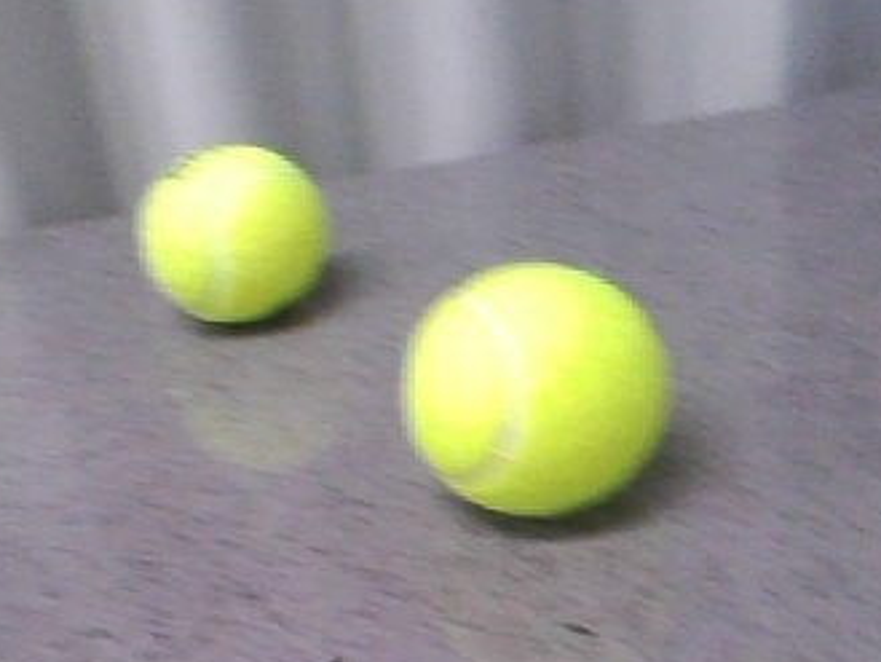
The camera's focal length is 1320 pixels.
how wide would u say the ball at x=534, y=376 is
Answer in millimetres. No need to be exact.
68
distance camera the ball at x=534, y=376
Answer in millimetres. No need to be exact.
320
